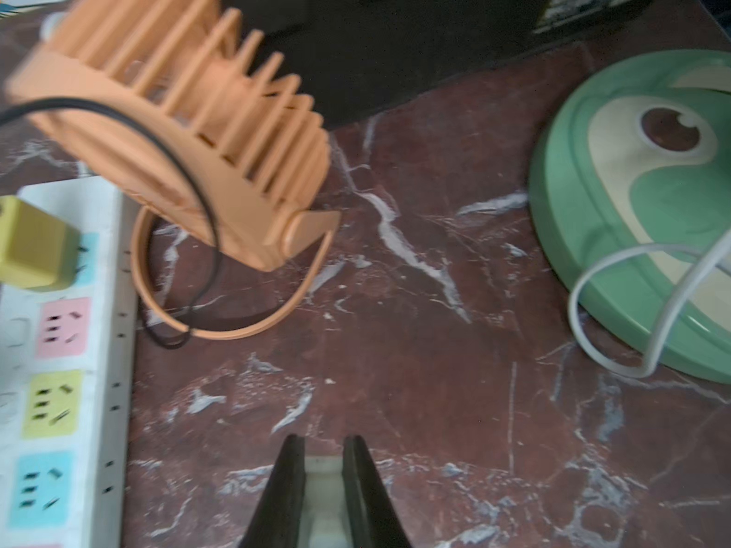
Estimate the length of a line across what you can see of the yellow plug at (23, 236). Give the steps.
Real span ≈ 4.4 cm
Edge pixels: (10, 284), (33, 206)
Apparent span = √((33 − 10)² + (284 − 206)²) = 81 px
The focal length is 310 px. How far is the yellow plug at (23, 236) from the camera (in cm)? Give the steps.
Distance = focal length × real span ÷ apparent span = 310 × 4.4 ÷ 81 = 16.8 cm
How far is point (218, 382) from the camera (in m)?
0.21
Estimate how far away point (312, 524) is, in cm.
7.2
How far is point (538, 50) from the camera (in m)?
0.25
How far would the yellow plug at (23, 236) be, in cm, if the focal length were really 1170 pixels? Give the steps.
Distance = focal length × real span ÷ apparent span = 1170 × 4.4 ÷ 81 = 63.6 cm
